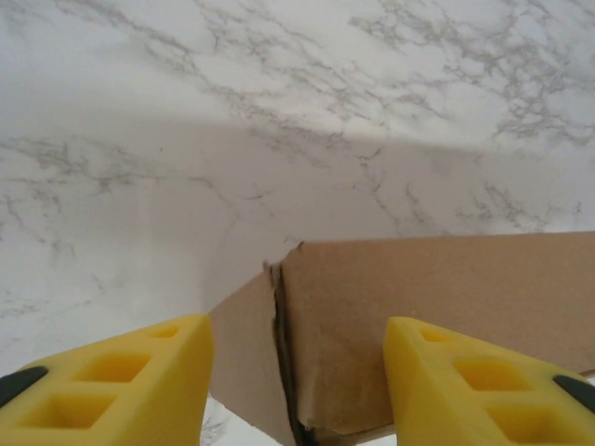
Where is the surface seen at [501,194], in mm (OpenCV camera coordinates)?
(214, -28, 377)

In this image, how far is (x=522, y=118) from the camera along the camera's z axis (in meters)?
0.42

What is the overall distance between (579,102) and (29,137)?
606mm

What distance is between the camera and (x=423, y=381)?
68 millimetres

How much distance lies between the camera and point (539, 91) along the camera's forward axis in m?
0.45

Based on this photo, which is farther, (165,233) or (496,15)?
(496,15)

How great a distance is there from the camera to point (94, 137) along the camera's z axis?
0.25m

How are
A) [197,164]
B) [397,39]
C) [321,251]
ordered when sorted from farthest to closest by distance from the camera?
[397,39] → [197,164] → [321,251]

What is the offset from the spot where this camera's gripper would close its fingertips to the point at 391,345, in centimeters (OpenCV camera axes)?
(2.2, 0.1, -0.7)

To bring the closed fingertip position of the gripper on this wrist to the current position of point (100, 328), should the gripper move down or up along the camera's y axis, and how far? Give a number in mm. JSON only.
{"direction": "down", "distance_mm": 36}

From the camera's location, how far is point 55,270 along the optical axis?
0.719 ft

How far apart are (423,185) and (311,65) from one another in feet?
0.50

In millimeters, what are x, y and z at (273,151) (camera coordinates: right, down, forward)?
(-18, -56, 293)

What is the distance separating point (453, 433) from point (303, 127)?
0.28 meters

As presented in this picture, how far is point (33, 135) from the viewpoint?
233 millimetres

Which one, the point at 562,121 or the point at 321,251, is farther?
the point at 562,121

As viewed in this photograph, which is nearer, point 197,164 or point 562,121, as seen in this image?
point 197,164

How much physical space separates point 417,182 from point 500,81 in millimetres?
200

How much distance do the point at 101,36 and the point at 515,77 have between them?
0.45 metres

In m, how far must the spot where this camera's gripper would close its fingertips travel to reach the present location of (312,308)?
0.01

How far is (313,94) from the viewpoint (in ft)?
1.06

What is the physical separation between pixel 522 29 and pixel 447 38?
143 millimetres

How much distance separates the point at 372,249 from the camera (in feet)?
0.40

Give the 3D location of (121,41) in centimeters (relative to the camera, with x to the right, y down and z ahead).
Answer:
(-13.1, -13.5, 27.0)

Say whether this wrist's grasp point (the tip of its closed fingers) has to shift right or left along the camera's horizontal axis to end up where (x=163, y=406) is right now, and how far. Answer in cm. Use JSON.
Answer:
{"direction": "left", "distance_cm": 2.5}

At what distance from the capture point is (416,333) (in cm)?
8.0

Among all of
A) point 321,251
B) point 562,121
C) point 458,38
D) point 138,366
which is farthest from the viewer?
point 562,121
